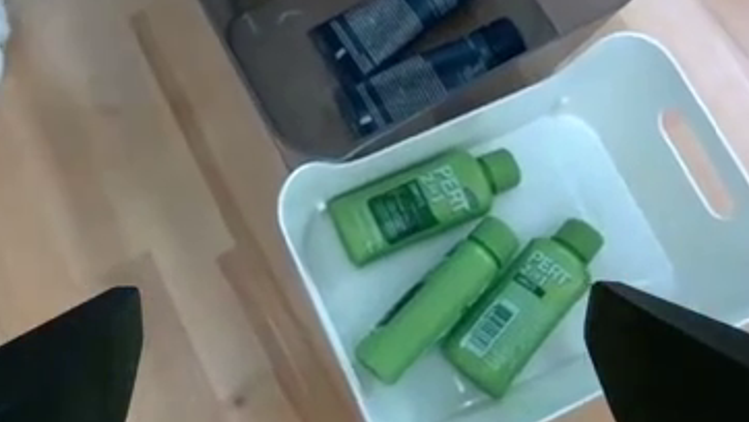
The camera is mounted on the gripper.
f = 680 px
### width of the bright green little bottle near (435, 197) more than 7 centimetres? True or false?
False.

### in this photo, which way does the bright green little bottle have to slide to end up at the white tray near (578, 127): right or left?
right

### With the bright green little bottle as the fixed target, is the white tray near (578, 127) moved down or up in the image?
down

